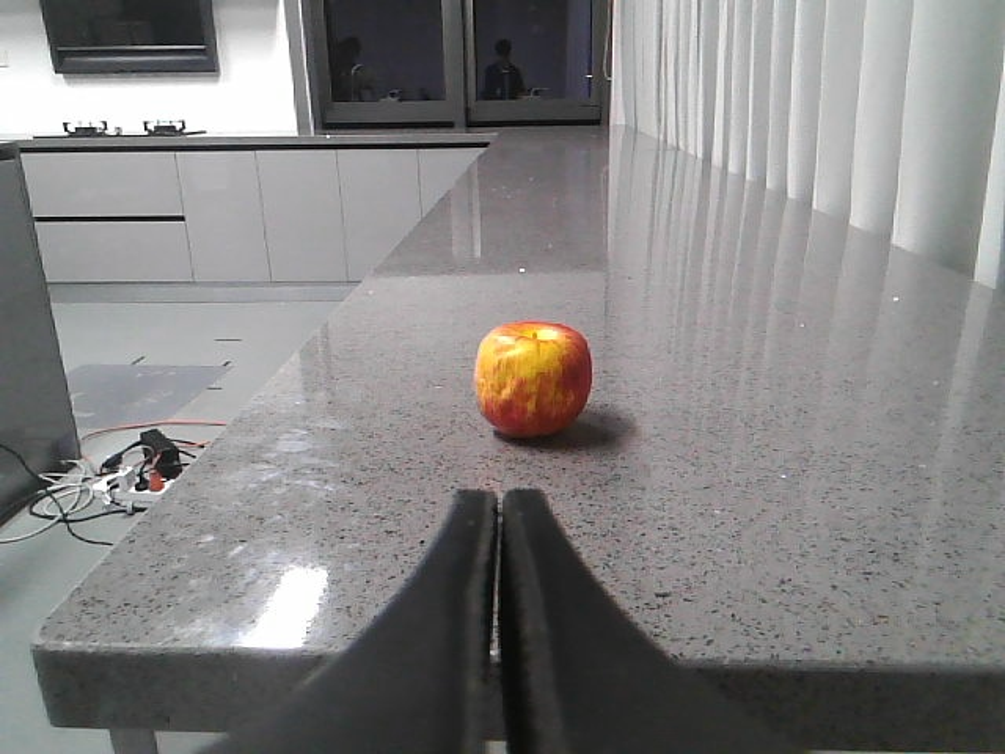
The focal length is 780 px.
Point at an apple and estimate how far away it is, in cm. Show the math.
Location: (534, 379)
Endpoints: (475, 379), (592, 379)
Span in pixels = 592 - 475 = 117 px
Actual span ≈ 6.9 cm
Distance = focal length × actual span / span in pixels = 780 × 6.9 / 117 = 46.0 cm
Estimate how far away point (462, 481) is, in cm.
41.8
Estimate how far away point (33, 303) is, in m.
2.15
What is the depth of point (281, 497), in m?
0.41
